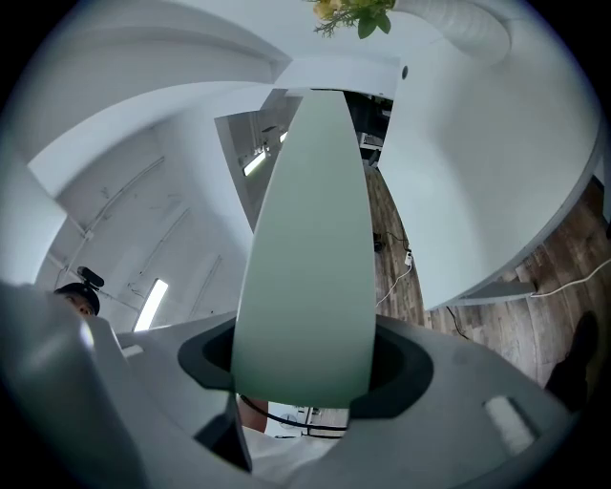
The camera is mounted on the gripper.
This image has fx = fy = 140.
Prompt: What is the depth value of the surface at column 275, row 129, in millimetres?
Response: 3709 millimetres

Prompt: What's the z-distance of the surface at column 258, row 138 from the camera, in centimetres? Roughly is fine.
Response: 291 centimetres

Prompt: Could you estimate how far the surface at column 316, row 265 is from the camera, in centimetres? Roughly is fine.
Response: 7 centimetres

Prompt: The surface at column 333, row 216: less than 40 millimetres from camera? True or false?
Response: false

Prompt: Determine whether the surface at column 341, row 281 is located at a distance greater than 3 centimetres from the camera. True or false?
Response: true

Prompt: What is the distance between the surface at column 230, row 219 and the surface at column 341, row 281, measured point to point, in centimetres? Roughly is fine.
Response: 235 centimetres

